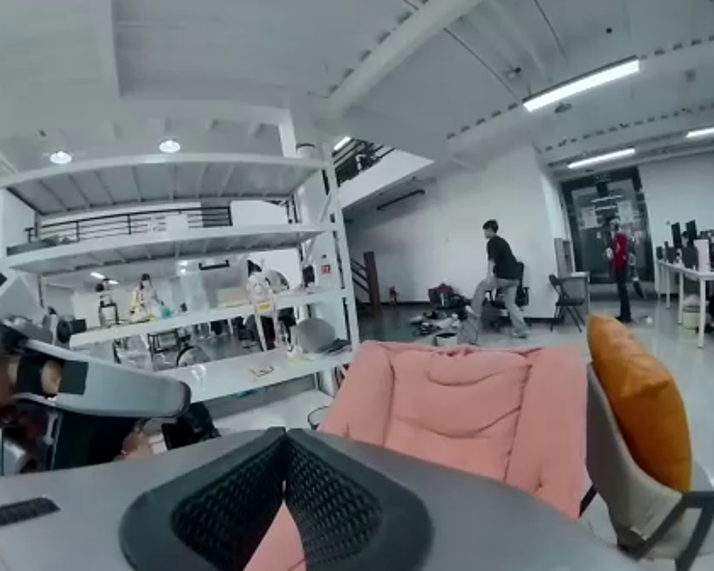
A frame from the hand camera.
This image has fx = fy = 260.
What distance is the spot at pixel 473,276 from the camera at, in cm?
464.2 centimeters, roughly.
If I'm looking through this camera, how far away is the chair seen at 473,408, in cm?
About 61.9 centimeters from the camera.
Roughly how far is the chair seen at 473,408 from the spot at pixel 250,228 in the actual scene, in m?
Somewhere around 1.252 meters.
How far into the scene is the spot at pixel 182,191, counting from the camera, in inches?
About 55.4 inches.
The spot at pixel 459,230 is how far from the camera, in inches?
186.9 inches, roughly.
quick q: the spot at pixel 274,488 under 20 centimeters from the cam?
Yes
